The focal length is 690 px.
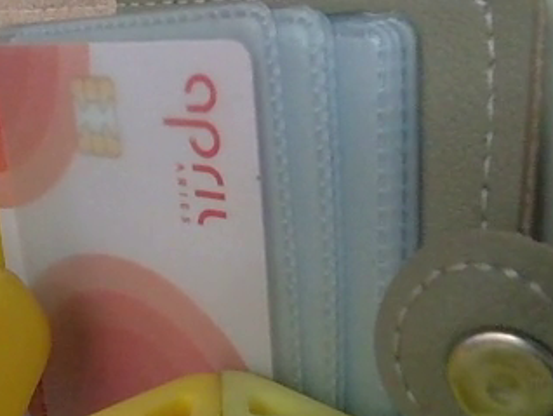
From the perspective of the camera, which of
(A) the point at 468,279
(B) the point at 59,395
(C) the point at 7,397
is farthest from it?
(B) the point at 59,395

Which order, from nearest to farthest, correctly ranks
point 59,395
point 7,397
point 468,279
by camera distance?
point 468,279, point 7,397, point 59,395

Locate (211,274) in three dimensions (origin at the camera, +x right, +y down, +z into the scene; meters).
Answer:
(-0.008, 0.008, 0.085)

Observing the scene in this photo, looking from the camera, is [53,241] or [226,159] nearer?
[226,159]

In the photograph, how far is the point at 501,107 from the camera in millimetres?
68

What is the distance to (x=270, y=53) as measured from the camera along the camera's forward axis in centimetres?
7.3

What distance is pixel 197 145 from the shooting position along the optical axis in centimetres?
8.1

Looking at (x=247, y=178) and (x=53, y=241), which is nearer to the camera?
(x=247, y=178)

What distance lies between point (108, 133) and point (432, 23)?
0.043 m

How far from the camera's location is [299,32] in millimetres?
71

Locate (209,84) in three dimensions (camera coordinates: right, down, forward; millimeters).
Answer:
(-8, -14, 78)

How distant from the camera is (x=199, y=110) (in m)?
0.080

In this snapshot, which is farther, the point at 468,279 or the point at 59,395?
the point at 59,395

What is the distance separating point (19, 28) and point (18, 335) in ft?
0.144

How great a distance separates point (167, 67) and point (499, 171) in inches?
1.53

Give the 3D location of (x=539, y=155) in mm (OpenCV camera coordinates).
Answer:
(26, -5, 69)

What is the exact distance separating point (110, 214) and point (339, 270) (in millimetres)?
34

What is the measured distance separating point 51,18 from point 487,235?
0.078 metres

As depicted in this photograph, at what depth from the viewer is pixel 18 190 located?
103 mm

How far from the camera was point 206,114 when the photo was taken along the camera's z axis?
7.9 cm

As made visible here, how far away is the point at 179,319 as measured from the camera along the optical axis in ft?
0.297

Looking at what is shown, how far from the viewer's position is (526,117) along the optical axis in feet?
0.220

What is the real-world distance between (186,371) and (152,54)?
42 mm
